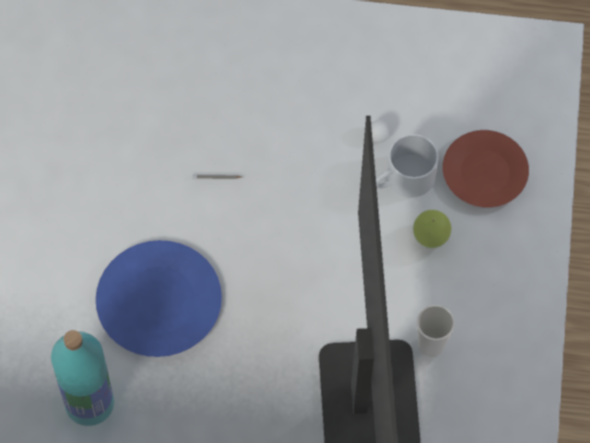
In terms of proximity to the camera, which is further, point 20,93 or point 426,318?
point 20,93

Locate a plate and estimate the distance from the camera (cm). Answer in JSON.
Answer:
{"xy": [486, 168], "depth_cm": 369.5}

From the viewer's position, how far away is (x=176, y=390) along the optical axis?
3510 mm

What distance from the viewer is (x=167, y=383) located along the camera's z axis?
11.535 feet

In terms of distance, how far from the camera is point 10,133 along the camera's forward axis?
12.219ft

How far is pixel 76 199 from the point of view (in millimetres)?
3667

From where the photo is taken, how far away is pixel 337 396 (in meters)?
3.497

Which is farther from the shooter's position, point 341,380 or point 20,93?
point 20,93

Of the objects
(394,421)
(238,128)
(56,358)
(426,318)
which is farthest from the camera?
(238,128)

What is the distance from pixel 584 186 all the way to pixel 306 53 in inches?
36.15

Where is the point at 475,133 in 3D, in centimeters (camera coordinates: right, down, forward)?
(34.0, -16.6, 371.1)

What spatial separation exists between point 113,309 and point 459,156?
71.0 centimetres

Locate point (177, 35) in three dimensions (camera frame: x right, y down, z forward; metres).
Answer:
(-0.228, -0.360, 3.816)

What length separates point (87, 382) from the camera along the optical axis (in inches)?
129.49

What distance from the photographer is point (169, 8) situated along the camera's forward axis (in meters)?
3.841

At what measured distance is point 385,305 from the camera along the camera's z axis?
3.021m

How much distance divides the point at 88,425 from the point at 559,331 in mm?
864

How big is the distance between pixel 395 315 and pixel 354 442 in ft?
0.847
